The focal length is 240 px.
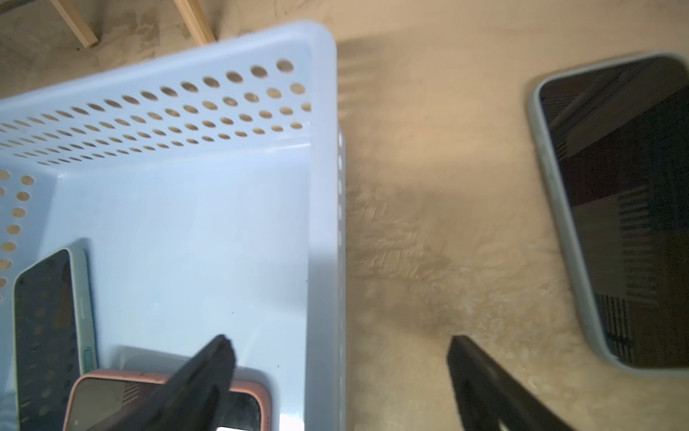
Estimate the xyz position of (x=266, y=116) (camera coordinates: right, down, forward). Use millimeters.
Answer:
(-51, -62, 167)

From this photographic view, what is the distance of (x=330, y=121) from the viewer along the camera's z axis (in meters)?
0.10

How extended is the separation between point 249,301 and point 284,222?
0.192ft

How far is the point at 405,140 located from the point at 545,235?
0.10m

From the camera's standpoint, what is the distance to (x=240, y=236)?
0.19m

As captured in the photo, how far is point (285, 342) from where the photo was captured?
0.539ft

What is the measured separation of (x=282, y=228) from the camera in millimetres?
181

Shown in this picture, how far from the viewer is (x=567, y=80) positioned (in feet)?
0.48

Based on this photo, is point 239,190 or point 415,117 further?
point 239,190

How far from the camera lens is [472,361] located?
81 millimetres

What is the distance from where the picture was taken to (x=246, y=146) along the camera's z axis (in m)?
0.20

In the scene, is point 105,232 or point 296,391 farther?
point 105,232

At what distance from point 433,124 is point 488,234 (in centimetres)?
7.8

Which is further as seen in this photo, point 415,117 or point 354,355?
point 415,117

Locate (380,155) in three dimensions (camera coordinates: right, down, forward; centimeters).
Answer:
(2.9, -3.9, 17.5)

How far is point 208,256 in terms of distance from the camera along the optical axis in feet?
0.63

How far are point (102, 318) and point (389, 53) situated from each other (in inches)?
12.37
